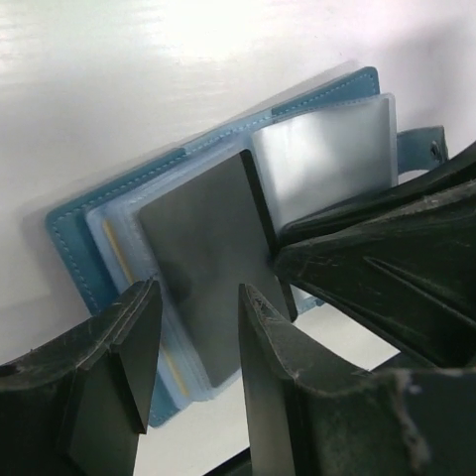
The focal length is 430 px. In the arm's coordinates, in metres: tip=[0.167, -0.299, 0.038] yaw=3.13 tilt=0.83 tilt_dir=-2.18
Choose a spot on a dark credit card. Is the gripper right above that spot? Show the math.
Dark credit card: pixel (211, 248)
Going straight down, the gripper lands at: (175, 277)
Gap right in the image ~ 0.016 m
Gap up in the image ~ 0.008 m
Image right, in the arm's axes = (cos(yaw), sin(yaw)) = (cos(3.13), sin(3.13)) = (-1.000, 0.012)
Image up, in the arm's axes = (-sin(yaw), cos(yaw)) = (-0.012, -1.000)
Move = gap right * image right + gap up * image up = 0.016 * (-1.000, 0.012) + 0.008 * (-0.012, -1.000) = (-0.016, -0.008) m
Target = tip + move = (0.167, -0.299) + (-0.016, -0.008) = (0.151, -0.307) m
Length of the move = sqrt((-0.016)**2 + (-0.008)**2) = 0.018 m
Lined up (within 0.02 m)? 0.018 < 0.02, so yes
